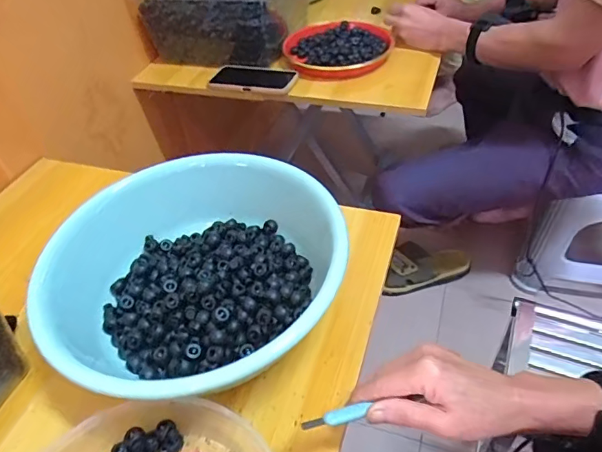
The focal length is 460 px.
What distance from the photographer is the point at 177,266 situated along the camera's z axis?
51.7 centimetres

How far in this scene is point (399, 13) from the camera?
0.88 meters

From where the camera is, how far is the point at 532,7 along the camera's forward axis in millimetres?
895

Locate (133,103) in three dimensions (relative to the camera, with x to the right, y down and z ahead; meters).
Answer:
(-0.342, -0.249, 0.934)

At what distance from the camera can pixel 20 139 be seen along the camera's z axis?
0.72 m

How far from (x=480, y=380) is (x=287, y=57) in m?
0.71

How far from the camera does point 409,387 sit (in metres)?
0.35

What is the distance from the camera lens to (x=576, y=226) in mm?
925

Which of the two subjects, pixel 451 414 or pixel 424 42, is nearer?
pixel 451 414

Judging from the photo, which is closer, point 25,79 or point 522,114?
point 25,79

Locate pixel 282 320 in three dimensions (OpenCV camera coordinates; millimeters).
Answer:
(-18, 93, 452)

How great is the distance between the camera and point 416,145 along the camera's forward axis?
1551mm

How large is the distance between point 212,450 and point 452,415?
0.21m

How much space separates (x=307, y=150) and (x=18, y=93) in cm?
65.1

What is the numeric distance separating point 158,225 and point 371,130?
87.0cm

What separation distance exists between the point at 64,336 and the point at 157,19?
674mm

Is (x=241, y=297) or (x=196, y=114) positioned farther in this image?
(x=196, y=114)

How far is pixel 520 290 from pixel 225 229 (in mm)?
822

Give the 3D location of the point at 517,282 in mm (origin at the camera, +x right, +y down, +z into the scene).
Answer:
(512, 134, 1087)

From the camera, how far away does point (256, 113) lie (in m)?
1.11

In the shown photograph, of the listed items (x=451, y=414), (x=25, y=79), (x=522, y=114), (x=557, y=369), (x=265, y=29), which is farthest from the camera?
(x=522, y=114)

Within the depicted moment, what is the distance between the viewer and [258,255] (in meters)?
0.51

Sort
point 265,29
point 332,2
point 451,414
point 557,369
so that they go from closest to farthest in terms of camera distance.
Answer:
point 451,414, point 557,369, point 265,29, point 332,2
